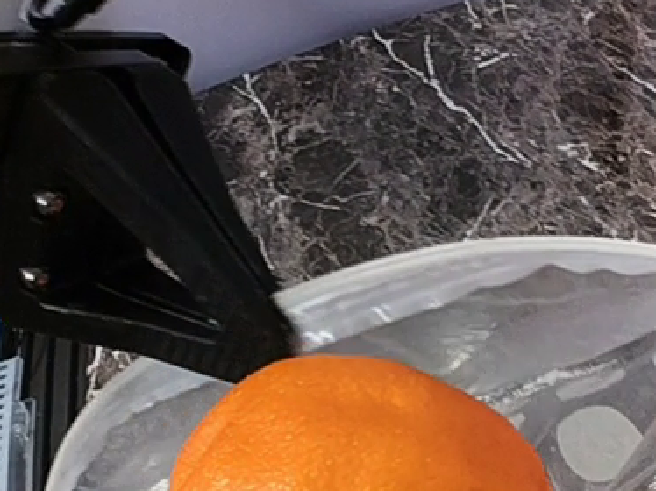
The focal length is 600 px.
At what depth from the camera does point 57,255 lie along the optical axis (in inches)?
5.20

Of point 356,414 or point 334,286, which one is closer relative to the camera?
point 356,414

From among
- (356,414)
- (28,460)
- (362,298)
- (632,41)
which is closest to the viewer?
(356,414)

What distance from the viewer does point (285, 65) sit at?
2.264 ft

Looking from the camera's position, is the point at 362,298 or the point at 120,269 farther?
the point at 120,269

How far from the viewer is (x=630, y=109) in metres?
0.502

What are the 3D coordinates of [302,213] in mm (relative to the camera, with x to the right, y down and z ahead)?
(-23, -29, 537)

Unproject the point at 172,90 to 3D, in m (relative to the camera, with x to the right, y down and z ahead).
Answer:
(-0.039, -0.039, 0.143)

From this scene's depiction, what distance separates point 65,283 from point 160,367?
0.032 meters

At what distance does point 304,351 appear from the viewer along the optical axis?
0.125 m

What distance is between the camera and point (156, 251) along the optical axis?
0.122 m

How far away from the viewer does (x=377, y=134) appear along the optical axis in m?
0.570

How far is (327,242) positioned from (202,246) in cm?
38.8

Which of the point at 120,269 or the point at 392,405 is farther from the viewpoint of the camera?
the point at 120,269

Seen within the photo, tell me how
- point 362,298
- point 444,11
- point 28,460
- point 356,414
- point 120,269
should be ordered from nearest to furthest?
point 356,414 < point 362,298 < point 120,269 < point 28,460 < point 444,11

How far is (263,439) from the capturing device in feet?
0.278

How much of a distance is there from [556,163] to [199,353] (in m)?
0.436

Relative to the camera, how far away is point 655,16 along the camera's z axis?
0.572m

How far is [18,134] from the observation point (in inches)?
4.62

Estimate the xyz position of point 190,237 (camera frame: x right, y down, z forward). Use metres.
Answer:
(-0.028, -0.002, 0.120)

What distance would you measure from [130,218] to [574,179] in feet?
1.426

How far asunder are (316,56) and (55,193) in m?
0.596

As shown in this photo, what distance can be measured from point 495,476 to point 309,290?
0.054m
